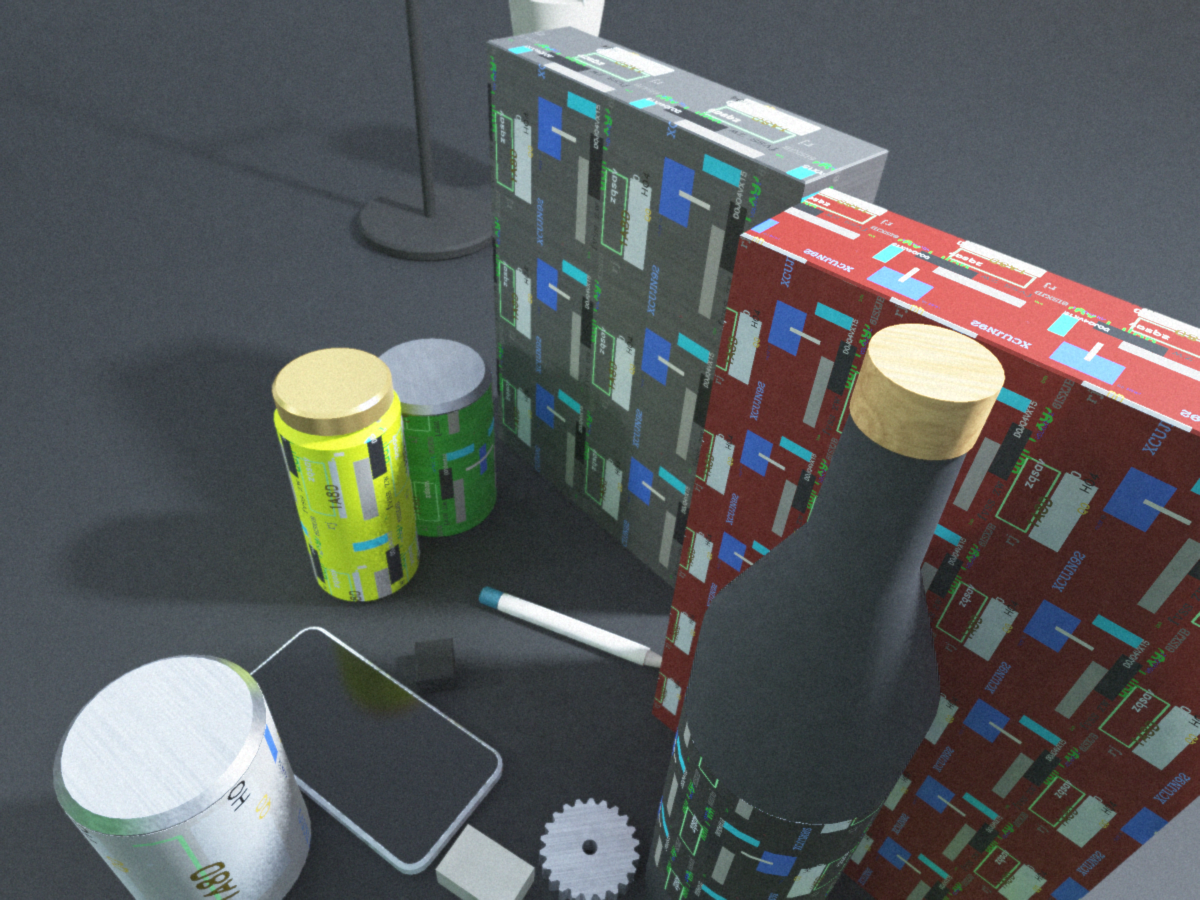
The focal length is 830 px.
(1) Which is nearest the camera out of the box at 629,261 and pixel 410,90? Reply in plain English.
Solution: The box at 629,261 is nearer.
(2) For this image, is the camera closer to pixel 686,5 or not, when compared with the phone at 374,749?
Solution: No
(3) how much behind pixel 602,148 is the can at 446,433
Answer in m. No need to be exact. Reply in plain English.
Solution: The gap is 0.08 meters.
